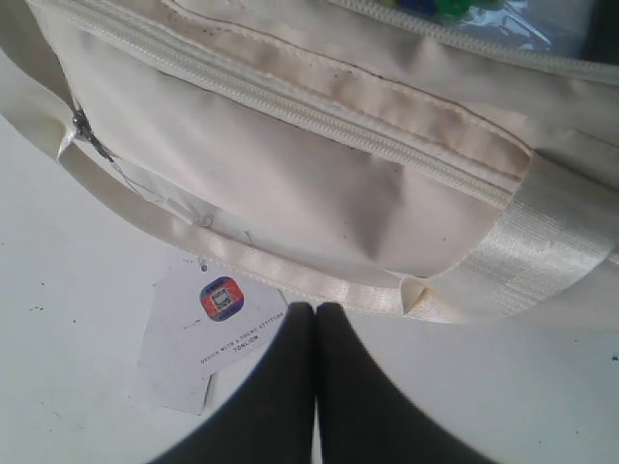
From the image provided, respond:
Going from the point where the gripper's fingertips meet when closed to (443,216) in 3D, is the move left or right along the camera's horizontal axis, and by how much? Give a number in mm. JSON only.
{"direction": "right", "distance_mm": 50}

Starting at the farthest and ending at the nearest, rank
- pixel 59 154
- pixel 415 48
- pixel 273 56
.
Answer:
pixel 59 154 > pixel 273 56 > pixel 415 48

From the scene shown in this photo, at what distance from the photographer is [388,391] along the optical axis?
0.08 m

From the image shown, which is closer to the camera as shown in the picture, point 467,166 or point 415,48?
point 415,48

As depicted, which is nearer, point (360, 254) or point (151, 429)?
point (360, 254)

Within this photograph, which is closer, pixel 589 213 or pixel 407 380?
pixel 589 213

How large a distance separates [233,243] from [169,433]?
0.405 feet

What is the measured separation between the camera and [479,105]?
0.16 metres

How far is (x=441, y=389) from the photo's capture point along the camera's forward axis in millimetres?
292

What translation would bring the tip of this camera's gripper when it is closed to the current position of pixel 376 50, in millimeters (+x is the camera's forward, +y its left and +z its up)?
(15, -18, 77)

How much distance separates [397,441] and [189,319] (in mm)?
263

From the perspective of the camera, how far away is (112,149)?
25.8 centimetres

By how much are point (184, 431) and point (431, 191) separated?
223 mm

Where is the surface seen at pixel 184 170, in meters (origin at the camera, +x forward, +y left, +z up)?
(0.225, 0.059, 0.019)

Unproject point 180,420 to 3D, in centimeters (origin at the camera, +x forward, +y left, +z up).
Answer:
(29.9, 8.0, -13.0)

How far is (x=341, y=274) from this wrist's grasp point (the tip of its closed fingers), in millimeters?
181

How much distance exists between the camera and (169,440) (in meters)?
0.30

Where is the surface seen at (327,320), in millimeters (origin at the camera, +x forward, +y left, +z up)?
(103, -4, -24)

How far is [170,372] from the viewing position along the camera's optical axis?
0.30 m

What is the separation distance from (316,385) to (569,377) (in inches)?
10.18

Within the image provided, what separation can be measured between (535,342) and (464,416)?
0.203ft

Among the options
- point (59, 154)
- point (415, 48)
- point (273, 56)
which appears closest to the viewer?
point (415, 48)

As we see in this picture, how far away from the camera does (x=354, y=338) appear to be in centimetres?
9.6

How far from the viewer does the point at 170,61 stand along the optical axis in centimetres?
16.6

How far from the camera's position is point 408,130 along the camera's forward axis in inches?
6.67

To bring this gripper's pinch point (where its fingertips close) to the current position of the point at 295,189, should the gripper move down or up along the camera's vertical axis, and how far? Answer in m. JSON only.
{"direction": "up", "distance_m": 0.040}

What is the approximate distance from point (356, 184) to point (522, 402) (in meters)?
0.20
